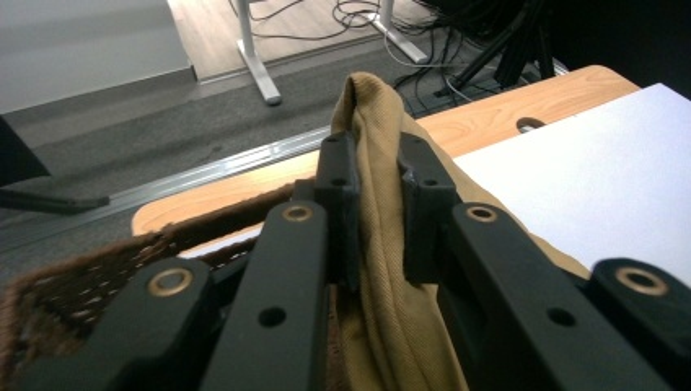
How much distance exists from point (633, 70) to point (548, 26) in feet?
1.134

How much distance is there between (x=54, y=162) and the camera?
125.0 centimetres

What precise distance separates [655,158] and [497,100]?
0.728 ft

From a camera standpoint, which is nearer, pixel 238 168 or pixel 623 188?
pixel 623 188

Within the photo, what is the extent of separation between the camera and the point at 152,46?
1411mm

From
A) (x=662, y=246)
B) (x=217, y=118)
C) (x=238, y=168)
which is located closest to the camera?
(x=662, y=246)

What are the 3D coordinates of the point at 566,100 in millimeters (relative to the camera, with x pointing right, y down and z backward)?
(361, -157, -575)

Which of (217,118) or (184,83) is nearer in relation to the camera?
(217,118)

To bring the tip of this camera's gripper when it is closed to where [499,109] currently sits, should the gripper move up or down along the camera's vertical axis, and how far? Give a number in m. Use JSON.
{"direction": "up", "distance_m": 0.130}

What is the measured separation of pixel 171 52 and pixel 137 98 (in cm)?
24.1

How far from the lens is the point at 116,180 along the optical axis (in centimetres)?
121.9

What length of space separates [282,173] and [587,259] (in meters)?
0.355

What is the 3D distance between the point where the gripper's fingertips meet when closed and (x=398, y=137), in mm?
18

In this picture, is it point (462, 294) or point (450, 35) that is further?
point (450, 35)

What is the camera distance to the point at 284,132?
1.404m

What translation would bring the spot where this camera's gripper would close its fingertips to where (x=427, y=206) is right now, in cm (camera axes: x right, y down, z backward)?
(1.5, 0.7, 2.3)

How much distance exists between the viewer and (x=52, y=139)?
1.313m

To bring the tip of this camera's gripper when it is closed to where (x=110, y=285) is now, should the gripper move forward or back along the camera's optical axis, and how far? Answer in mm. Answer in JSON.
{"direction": "forward", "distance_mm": 134}

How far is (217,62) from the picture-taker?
65.83 inches

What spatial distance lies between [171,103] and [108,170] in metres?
0.392

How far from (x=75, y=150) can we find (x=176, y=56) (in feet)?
1.781

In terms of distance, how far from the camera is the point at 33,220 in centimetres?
110.3

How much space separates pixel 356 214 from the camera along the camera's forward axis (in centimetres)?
8.6

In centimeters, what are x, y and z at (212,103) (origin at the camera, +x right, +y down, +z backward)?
(-56.1, -39.0, -148.9)

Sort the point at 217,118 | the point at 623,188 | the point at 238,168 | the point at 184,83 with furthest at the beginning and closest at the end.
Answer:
the point at 184,83
the point at 217,118
the point at 238,168
the point at 623,188

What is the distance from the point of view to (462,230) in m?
0.072

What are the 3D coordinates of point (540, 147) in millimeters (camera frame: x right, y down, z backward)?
(261, -65, -472)
